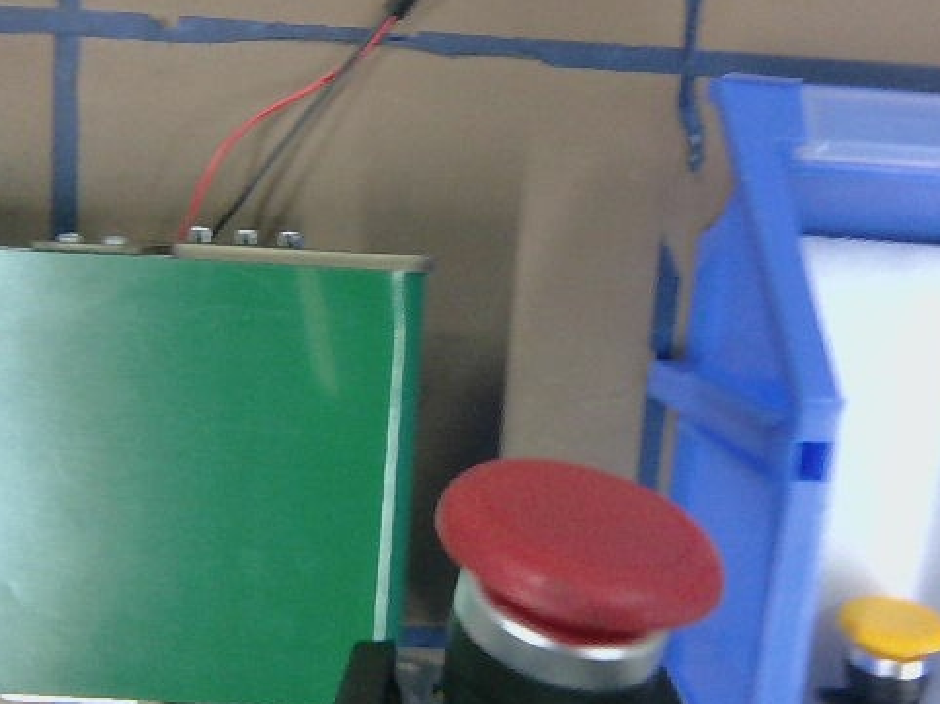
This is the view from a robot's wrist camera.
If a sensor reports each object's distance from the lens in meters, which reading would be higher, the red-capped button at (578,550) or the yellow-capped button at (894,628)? the yellow-capped button
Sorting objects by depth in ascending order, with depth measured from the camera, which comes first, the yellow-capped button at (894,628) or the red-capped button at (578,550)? the red-capped button
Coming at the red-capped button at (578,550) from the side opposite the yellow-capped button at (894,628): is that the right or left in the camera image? left
